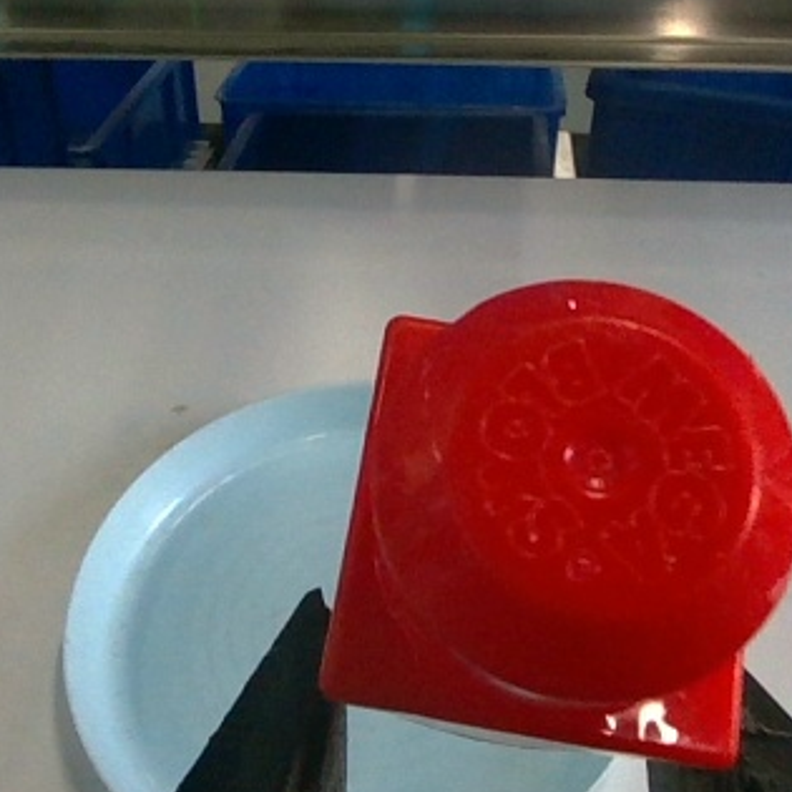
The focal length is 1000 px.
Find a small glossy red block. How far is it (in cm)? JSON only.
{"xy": [572, 544], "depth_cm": 6.2}
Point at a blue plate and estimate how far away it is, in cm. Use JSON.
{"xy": [225, 531], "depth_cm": 34.8}
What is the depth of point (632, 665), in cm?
6.3
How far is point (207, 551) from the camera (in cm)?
34.2
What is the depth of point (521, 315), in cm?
7.1
